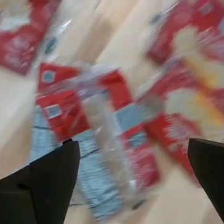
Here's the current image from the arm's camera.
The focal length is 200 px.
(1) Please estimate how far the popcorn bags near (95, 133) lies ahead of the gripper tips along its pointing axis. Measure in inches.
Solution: 5.4 in
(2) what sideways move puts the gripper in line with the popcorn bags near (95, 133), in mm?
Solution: left 35 mm
